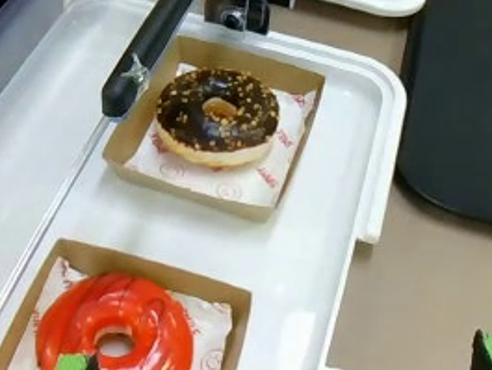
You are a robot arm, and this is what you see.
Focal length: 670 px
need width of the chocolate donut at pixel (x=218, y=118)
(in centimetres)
9 cm

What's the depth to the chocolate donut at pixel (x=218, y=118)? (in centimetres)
50 cm

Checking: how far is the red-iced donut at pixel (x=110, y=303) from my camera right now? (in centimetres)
39 cm

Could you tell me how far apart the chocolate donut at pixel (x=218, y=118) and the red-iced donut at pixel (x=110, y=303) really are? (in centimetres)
18 cm

